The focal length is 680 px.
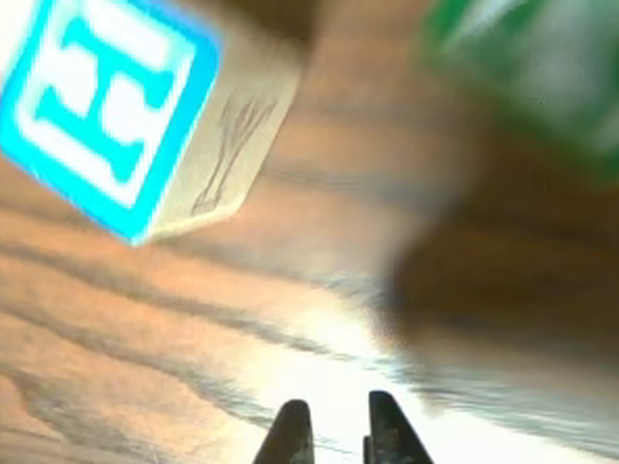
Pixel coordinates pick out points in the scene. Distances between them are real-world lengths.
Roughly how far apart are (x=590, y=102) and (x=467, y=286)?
0.045 m

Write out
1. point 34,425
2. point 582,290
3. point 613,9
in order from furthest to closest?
point 34,425, point 582,290, point 613,9

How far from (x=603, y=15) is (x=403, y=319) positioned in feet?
0.199

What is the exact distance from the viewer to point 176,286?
129mm

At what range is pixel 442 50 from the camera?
104 mm

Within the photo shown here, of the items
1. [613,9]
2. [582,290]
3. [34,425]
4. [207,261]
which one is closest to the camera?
[613,9]

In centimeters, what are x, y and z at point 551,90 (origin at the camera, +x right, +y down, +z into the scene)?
(2.6, -1.5, 7.1)

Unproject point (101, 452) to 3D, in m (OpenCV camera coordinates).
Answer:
(-0.043, 0.046, 0.143)

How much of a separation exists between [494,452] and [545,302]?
0.089 feet

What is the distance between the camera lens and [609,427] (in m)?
0.105

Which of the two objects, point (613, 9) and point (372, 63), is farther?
point (372, 63)

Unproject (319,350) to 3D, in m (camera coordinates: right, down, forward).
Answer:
(0.002, 0.021, 0.120)

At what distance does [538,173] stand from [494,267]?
0.016 metres

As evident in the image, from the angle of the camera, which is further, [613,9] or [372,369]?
[372,369]

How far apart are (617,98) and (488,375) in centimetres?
5.6

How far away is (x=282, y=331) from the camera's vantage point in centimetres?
12.2

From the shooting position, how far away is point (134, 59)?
0.089 metres

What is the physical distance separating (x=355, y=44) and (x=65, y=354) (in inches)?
3.43

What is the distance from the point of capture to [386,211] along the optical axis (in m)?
0.112

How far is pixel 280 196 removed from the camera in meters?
0.118

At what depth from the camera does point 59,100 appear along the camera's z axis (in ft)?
0.311

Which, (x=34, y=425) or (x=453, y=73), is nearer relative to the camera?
(x=453, y=73)

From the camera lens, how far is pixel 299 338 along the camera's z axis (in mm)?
121
